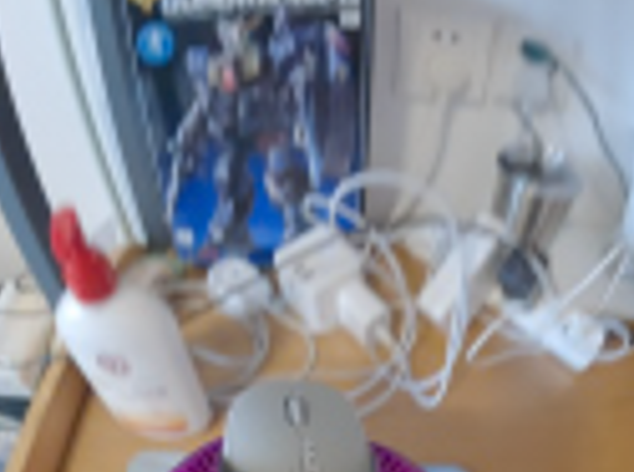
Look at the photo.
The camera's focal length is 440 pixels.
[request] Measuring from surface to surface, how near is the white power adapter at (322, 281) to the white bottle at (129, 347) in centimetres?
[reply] 12
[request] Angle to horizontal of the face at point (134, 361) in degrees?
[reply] 89
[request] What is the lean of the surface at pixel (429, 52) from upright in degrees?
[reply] 10
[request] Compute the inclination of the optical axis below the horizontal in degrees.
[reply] 39
